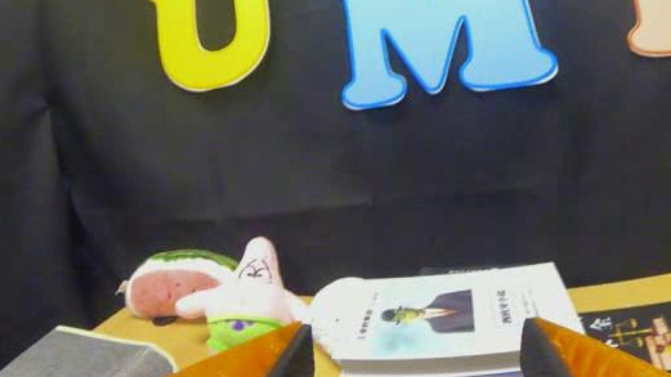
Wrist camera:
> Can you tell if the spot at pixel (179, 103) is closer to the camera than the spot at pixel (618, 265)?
no
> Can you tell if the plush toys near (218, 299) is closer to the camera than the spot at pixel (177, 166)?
yes
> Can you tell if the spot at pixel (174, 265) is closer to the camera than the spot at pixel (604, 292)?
no
